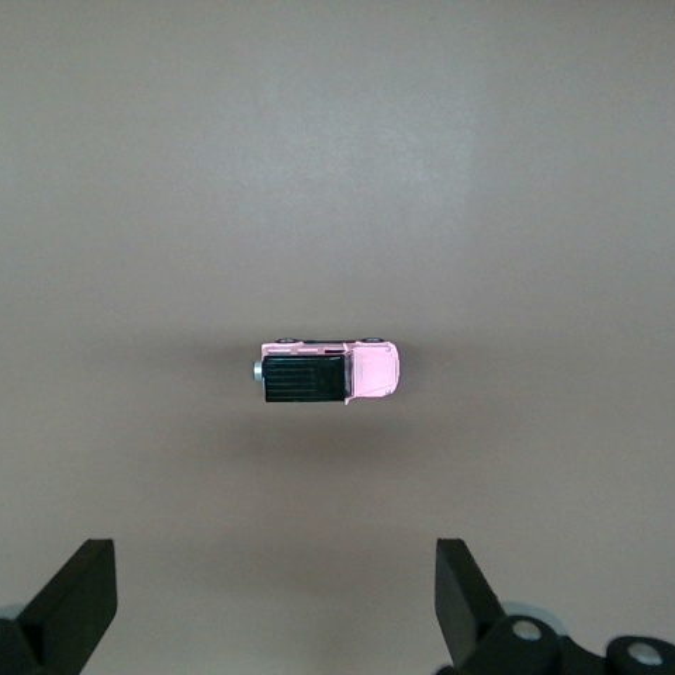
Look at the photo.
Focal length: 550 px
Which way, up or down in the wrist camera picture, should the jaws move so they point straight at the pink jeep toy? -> up
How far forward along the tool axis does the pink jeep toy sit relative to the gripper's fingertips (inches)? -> 12.2 inches
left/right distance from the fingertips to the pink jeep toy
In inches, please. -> right 1.5 inches
